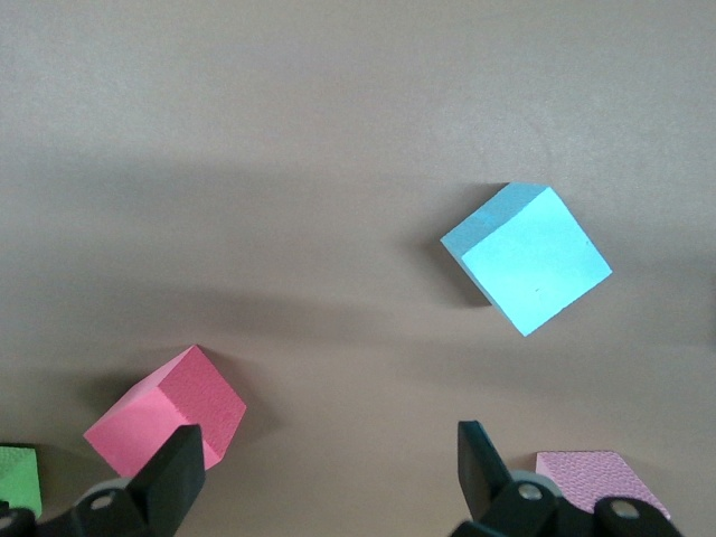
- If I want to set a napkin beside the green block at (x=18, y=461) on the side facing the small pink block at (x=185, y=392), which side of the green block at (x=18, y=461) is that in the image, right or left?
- Right
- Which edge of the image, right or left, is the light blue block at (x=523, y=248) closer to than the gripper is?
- Right
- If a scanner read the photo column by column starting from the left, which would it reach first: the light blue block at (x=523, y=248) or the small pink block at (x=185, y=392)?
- The small pink block
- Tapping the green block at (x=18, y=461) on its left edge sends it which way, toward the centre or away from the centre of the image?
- Toward the centre
